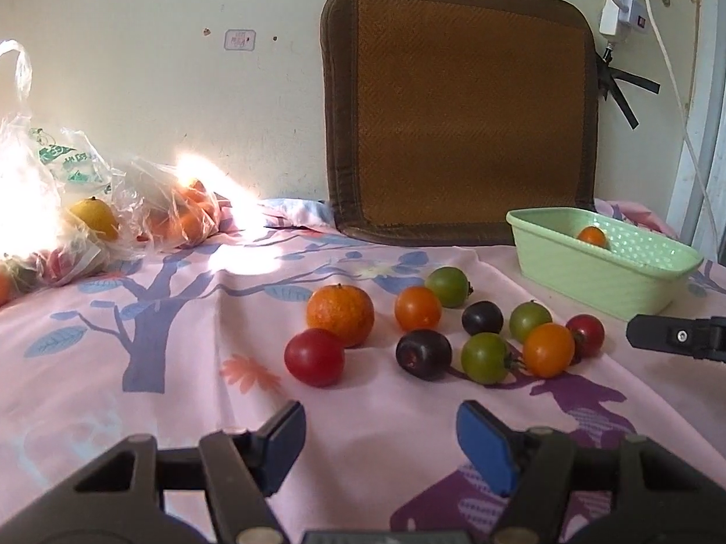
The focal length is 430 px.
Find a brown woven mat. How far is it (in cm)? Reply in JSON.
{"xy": [459, 114], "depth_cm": 48.4}
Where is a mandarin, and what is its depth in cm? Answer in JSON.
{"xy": [341, 314], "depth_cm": 23.6}
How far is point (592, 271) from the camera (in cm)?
31.7
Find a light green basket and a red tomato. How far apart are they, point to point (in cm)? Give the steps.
Light green basket: at (598, 259), depth ≈ 30.7 cm
Red tomato: at (315, 356), depth ≈ 20.7 cm
Gap across the image ≈ 20.8 cm
Depth gap = 30.7 - 20.7 = 10.0 cm
Distance = sqrt(gap across the image^2 + depth gap^2) = sqrt(20.8^2 + 10.0^2) = 23.1 cm
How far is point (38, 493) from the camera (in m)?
0.122
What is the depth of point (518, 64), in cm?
46.9
